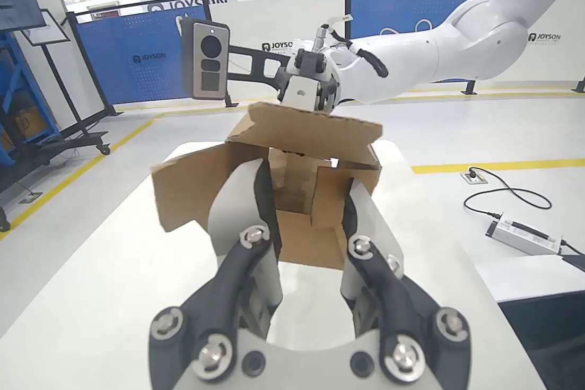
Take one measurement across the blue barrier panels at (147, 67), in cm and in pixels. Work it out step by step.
Real size ≈ 92.2 cm
Edges: (139, 14), (152, 100)
Apparent size = √((152 - 139)² + (100 - 14)²) = 87 px
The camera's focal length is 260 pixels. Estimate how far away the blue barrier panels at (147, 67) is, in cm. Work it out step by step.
Distance from the camera = focal length · real size / apparent size = 260 · 92.2 / 87 = 275.5 cm
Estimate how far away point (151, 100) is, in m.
3.077
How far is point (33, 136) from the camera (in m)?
2.150
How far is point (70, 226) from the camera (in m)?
1.364
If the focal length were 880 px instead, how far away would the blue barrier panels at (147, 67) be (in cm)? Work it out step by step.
Distance from the camera = focal length · real size / apparent size = 880 · 92.2 / 87 = 932.6 cm
